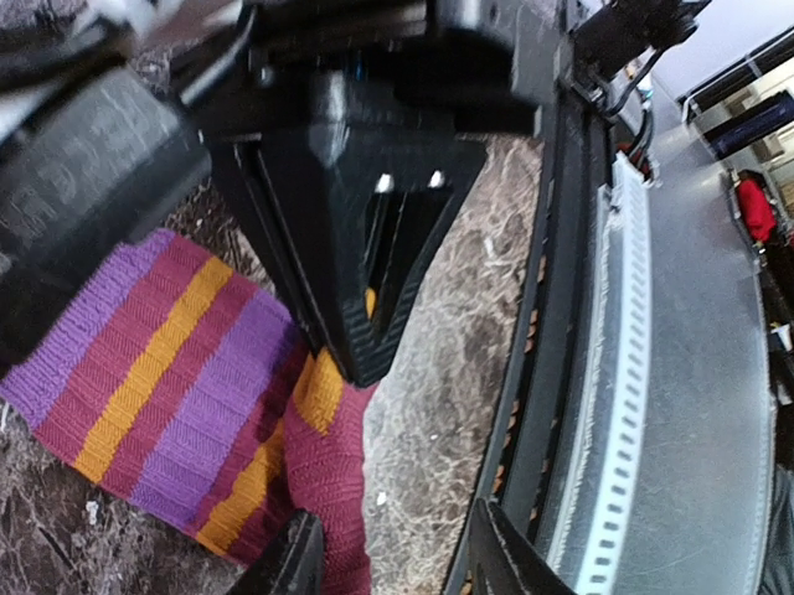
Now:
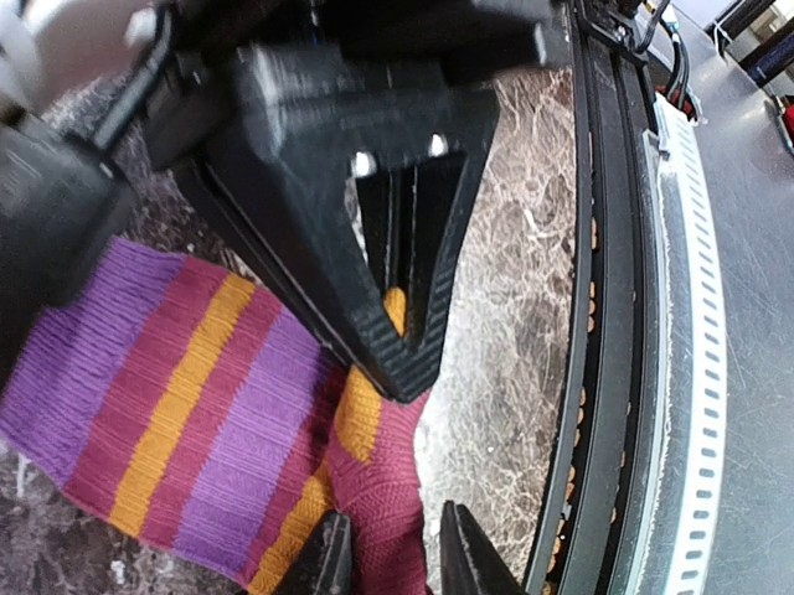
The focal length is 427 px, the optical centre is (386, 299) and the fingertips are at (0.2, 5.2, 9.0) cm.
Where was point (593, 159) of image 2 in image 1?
[551, 203]
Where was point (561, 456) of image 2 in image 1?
[492, 453]
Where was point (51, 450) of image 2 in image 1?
[28, 393]
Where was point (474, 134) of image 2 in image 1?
[463, 175]
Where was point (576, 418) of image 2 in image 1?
[507, 423]
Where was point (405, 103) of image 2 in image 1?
[425, 142]
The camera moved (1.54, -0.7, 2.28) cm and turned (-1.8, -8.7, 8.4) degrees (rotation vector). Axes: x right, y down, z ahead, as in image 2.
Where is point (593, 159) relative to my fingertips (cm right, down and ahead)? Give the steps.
Match in image 1: (551, 203)
Lens distortion: too large to triangulate
Depth ≈ 21.2 cm
Right of the camera ≈ 11.6 cm
Down from the camera ≈ -7.9 cm
Offset = (right, down, depth) − fingertips = (11.6, -7.9, 21.2) − (0.2, 5.2, 9.0) = (11.4, -13.1, 12.2) cm
Is that point where the fingertips would close? no
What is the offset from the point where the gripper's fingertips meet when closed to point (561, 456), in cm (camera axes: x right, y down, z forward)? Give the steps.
Match in image 1: (492, 453)
Lens distortion: too large to triangulate
Depth ≈ 15.0 cm
Right of the camera ≈ 6.8 cm
Down from the camera ≈ 6.2 cm
Offset = (right, down, depth) − fingertips = (6.8, 6.2, 15.0) − (0.2, 5.2, 9.0) = (6.6, 1.0, 6.0) cm
Is that point where the fingertips would close? no
